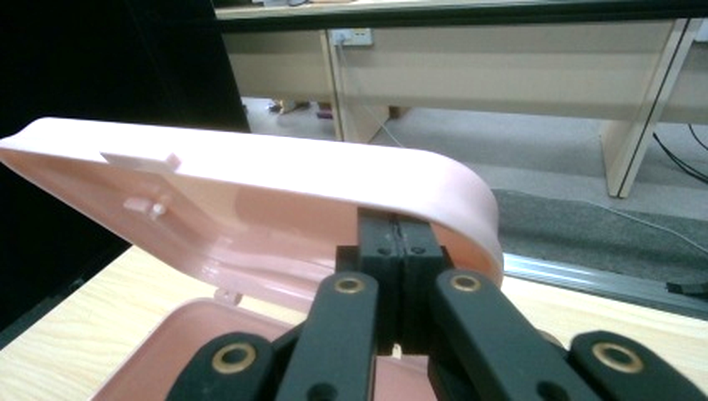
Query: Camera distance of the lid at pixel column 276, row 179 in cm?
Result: 10.9 centimetres.
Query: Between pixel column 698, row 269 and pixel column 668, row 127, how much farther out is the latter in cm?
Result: 51.6 centimetres.
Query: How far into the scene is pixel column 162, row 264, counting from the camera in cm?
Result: 50.0 centimetres.
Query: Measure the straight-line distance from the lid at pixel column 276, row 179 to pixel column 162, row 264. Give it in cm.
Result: 46.9 centimetres.
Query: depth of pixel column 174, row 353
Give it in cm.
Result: 26.6 centimetres.
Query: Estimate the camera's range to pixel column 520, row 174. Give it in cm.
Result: 160.4 centimetres.
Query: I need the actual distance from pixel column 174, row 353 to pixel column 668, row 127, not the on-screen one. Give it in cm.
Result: 212.7 centimetres.
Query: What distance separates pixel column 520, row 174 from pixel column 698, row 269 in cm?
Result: 67.5 centimetres.
